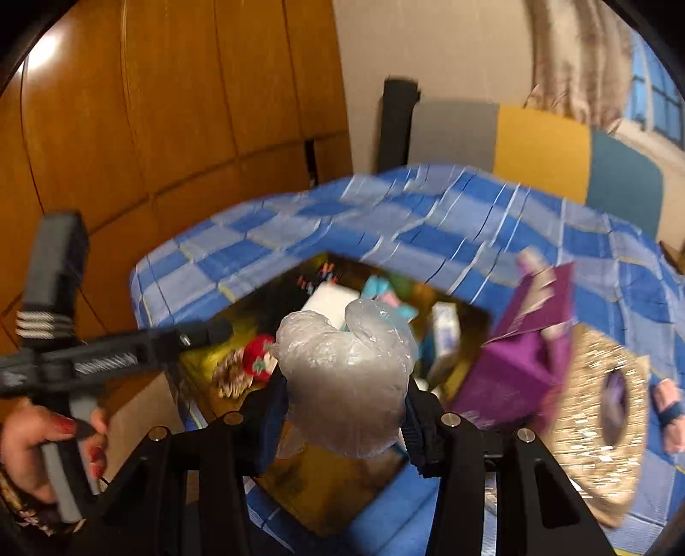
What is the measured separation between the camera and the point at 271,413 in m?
0.085

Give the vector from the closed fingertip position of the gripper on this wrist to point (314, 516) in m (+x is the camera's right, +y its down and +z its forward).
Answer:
(-0.023, 0.143, 0.033)

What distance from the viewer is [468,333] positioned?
0.837 feet

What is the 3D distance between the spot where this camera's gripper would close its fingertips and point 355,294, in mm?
221

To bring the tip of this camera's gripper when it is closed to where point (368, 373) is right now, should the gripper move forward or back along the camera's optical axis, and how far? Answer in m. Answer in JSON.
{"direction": "back", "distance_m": 0.029}

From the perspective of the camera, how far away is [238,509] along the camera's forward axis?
4.4cm

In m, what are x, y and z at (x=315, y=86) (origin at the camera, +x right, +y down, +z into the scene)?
(-0.130, -1.098, 1.024)

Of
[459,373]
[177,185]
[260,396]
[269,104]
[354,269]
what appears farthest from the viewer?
[269,104]

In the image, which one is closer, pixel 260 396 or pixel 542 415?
pixel 260 396

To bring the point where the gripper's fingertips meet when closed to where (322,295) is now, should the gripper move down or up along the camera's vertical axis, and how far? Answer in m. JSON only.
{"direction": "up", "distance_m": 0.042}

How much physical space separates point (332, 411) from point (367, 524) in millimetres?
143

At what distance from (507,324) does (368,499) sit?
17.0 centimetres

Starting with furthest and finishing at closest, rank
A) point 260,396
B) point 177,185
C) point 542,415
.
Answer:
point 177,185 > point 542,415 > point 260,396

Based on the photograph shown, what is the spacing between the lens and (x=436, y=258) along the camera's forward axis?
44.1 centimetres

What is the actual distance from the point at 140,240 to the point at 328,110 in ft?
3.714

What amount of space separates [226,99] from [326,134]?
2.054ft

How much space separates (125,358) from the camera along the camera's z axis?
9.4 cm

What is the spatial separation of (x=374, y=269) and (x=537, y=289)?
0.241 metres

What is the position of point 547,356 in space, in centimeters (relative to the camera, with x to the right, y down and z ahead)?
(13.0, 3.6, 12.5)

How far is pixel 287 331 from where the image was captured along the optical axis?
0.119 metres

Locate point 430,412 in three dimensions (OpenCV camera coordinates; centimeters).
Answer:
(3.3, 4.1, 8.6)

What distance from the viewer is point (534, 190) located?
628 millimetres

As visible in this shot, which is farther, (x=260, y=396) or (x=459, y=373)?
(x=459, y=373)

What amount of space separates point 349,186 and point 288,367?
830 millimetres

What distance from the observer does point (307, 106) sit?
1.051 metres

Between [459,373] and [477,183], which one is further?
[477,183]

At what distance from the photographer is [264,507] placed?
0.181m
